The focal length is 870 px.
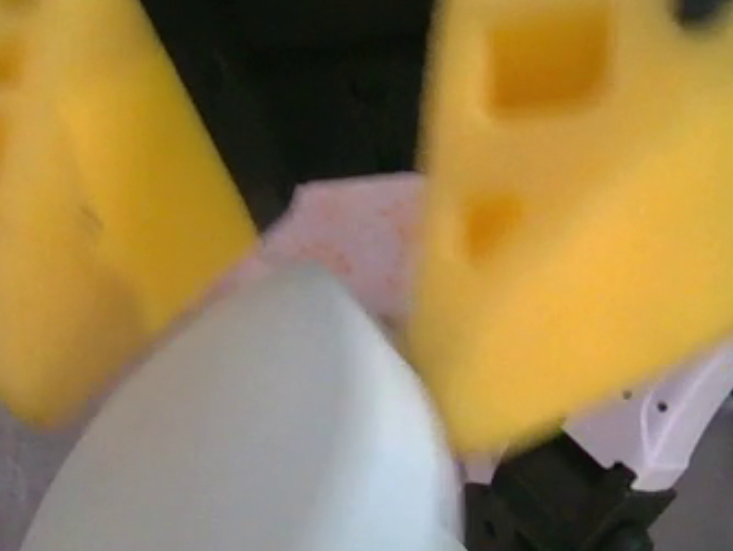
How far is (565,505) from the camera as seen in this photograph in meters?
0.46

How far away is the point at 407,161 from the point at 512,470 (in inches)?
14.26

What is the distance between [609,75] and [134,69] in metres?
0.07

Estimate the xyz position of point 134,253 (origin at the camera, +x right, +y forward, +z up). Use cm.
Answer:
(-3.1, 11.3, 0.3)

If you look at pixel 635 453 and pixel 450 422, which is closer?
pixel 450 422

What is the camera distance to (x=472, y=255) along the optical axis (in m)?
0.07

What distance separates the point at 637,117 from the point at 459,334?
2.1 centimetres

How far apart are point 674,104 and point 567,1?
14mm

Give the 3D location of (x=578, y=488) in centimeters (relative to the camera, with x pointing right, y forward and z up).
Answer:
(11.1, 45.7, -11.3)

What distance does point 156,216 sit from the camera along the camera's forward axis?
0.12 m

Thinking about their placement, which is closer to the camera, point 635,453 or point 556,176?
point 556,176

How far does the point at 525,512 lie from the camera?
1.557ft

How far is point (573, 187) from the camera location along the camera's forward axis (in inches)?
2.70

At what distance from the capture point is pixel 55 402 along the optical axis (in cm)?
9.4

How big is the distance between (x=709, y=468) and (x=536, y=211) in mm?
726

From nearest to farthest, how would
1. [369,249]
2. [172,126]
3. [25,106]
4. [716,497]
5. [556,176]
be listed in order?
[556,176] < [25,106] < [172,126] < [716,497] < [369,249]

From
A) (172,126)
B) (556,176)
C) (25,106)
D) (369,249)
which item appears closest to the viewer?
(556,176)

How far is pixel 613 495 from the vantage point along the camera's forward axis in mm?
443

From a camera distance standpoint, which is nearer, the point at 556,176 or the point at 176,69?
the point at 556,176

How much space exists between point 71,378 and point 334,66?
72 millimetres

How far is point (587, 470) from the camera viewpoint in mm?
458

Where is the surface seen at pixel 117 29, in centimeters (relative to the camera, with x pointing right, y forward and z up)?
(-3.3, 11.4, 3.2)

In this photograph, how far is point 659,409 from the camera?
441 millimetres
